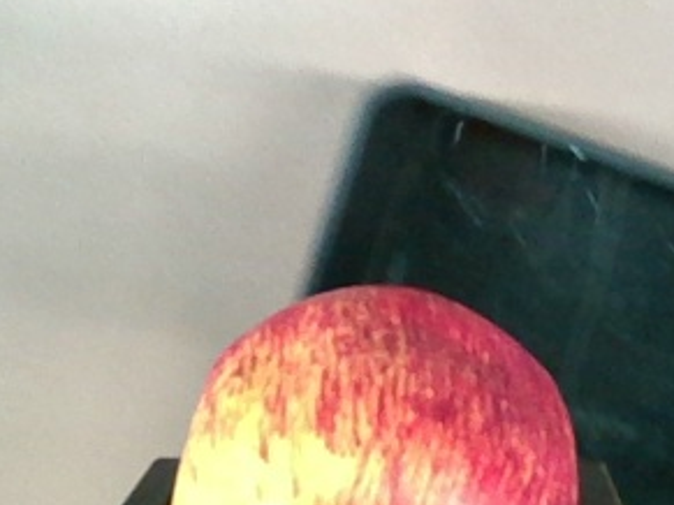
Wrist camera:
**Question:** The spot at pixel <70, 214> is it farther from camera than the spot at pixel <253, 394>?
**Answer:** Yes.

**Question:** Which of the spot at pixel <531, 103> and the spot at pixel <401, 290> is at the front, depth-wise? Use a full sentence.
**Answer:** Comparing how far the spot at pixel <531, 103> and the spot at pixel <401, 290> are from the camera, the nearer is the spot at pixel <401, 290>.

**Question:** For this image, determine the depth of the spot at pixel <621, 339>. Round it. Use a full sentence.
**Answer:** From the lens, the spot at pixel <621, 339> is about 36 cm away.

**Question:** More than 14 cm between the camera and the spot at pixel <607, 121>?
**Answer:** Yes.

**Question:** Along the viewing direction, how far away is the spot at pixel <186, 135>? Round it. Use a full sentence.
**Answer:** Along the camera's viewing axis, the spot at pixel <186, 135> is 38 cm out.

**Question:** Compute the norm of the vector from the spot at pixel <531, 103> to the spot at pixel <401, 290>. Round it. Use a full sentence.
**Answer:** The straight-line distance between the spot at pixel <531, 103> and the spot at pixel <401, 290> is 21 cm.

